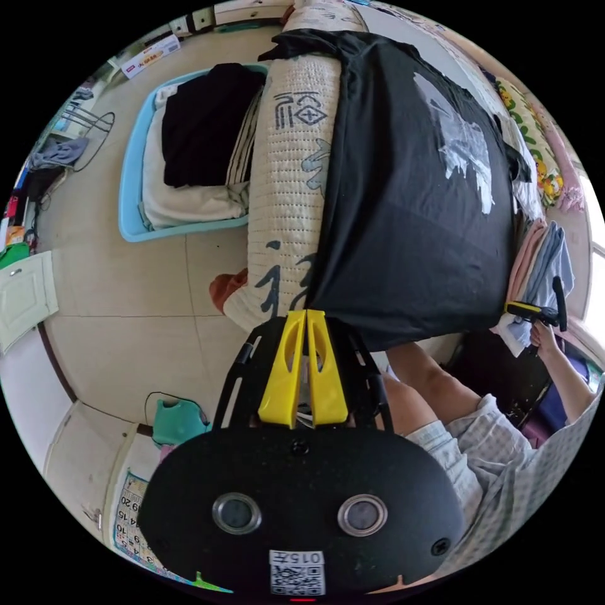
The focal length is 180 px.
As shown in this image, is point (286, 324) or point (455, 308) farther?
point (455, 308)

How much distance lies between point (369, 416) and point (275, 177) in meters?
0.196

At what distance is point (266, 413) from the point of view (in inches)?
2.38

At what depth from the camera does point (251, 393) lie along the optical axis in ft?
0.219

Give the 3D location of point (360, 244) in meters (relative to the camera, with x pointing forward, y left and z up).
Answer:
(0.158, -0.052, 0.061)

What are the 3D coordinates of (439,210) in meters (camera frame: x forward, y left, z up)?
(0.163, -0.168, 0.123)

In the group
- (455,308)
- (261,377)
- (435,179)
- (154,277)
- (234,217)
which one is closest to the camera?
(261,377)

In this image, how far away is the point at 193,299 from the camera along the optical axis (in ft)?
1.820

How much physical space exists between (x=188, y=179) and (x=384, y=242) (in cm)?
38.0

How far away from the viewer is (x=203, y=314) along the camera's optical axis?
582mm

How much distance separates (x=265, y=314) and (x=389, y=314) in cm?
14.6

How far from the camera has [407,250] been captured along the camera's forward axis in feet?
0.555

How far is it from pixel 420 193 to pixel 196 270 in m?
0.623

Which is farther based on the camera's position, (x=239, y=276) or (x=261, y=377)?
(x=239, y=276)

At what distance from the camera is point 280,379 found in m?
0.073

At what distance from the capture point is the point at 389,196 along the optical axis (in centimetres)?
14.4

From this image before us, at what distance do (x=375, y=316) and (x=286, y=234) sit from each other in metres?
0.134

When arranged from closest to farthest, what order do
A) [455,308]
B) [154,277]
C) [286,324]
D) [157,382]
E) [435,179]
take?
[286,324]
[435,179]
[455,308]
[154,277]
[157,382]

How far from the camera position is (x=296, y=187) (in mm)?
142

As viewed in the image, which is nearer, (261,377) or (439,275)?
(261,377)

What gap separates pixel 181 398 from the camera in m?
0.692

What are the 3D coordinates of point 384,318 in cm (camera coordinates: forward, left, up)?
(20.2, -9.6, -1.1)

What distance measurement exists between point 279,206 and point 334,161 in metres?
0.069
